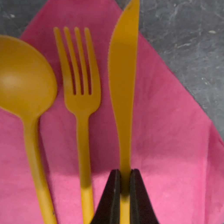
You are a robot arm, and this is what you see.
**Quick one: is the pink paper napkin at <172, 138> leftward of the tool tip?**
Nope.

